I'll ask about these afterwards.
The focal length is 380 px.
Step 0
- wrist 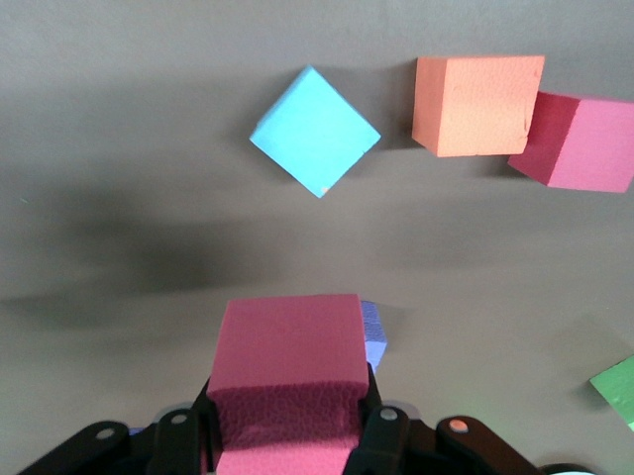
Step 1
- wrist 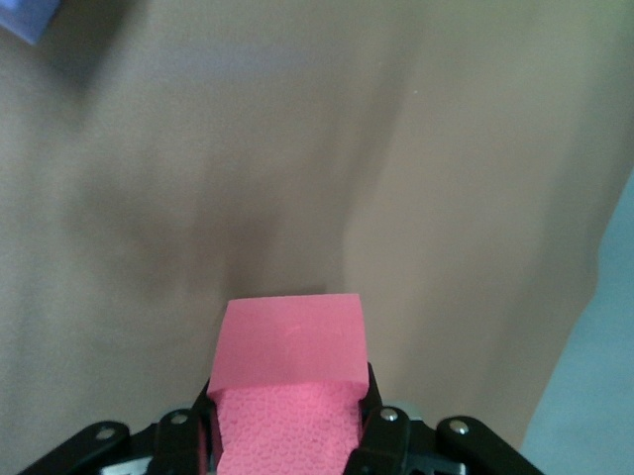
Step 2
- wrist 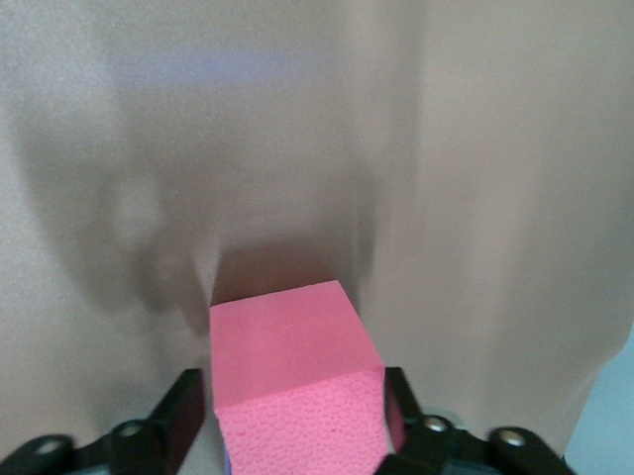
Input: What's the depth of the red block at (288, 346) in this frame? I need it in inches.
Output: around 5.6 in
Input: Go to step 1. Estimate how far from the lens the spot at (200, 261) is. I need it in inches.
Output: around 6.9 in
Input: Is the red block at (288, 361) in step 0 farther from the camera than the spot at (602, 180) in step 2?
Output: no
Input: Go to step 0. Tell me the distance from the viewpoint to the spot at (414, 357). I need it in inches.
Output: around 16.4 in
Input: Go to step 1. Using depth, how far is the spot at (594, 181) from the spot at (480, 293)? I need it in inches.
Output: around 6.6 in
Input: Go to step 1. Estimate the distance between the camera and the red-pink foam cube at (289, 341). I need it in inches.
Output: around 5.6 in
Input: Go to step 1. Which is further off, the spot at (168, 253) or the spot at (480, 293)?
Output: the spot at (480, 293)
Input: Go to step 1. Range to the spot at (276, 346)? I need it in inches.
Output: around 5.6 in
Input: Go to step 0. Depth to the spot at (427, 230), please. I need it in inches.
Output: around 13.5 in
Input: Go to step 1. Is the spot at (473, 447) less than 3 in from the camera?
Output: no
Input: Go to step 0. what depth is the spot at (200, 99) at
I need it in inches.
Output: around 11.2 in
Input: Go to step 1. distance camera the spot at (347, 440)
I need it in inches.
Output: around 5.0 in
